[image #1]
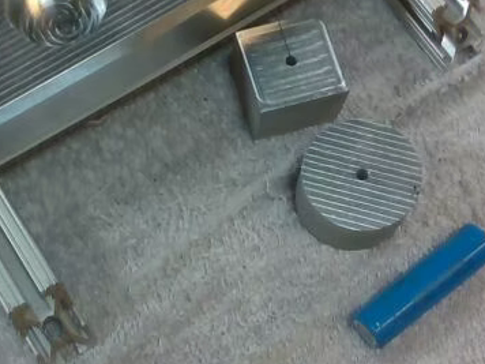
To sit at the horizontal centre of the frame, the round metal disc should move left.
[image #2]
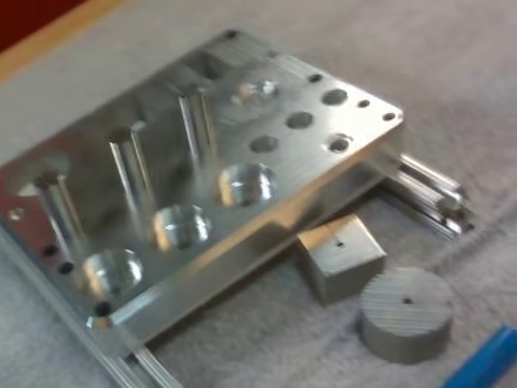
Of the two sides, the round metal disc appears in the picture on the right.
